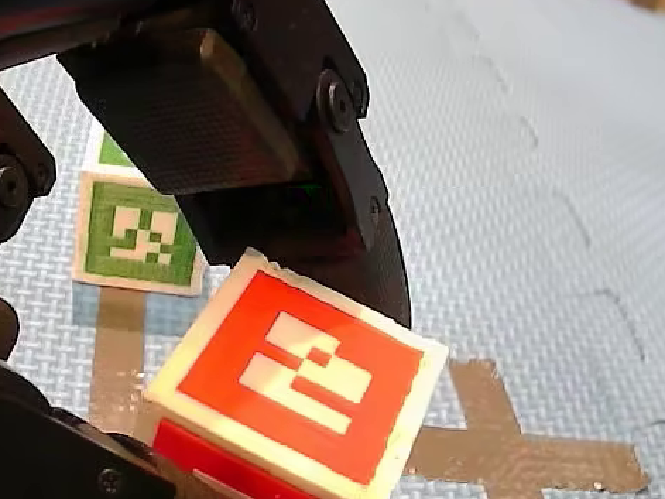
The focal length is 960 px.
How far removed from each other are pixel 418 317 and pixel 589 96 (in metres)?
0.221

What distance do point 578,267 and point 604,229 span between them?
34mm

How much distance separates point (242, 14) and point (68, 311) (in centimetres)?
13.0

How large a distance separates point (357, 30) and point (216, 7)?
32.2cm

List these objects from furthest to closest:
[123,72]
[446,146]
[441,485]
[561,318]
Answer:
[446,146] > [561,318] > [441,485] > [123,72]

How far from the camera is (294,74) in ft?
0.383

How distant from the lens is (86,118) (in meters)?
0.297

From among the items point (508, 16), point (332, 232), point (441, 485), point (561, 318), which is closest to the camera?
point (332, 232)

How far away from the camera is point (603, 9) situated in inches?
22.85

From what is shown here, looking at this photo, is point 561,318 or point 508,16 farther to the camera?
point 508,16

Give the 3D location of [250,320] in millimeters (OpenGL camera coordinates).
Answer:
(-10, -9, -116)

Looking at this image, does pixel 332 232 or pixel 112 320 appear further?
pixel 112 320

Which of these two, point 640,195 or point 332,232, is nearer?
point 332,232

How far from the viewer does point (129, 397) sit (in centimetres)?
20.0

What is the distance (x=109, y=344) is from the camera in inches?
8.39

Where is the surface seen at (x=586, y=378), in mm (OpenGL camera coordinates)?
(69, -34, -246)

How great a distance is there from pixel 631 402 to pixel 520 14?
321mm

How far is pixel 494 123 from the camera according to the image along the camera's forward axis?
0.367 metres

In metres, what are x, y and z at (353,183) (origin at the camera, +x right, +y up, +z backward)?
(0.003, 0.009, -0.129)

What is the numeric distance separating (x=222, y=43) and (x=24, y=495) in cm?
5.6

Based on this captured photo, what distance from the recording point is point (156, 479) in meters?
0.087

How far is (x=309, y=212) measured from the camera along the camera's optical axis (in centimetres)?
13.1

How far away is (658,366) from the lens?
0.847ft
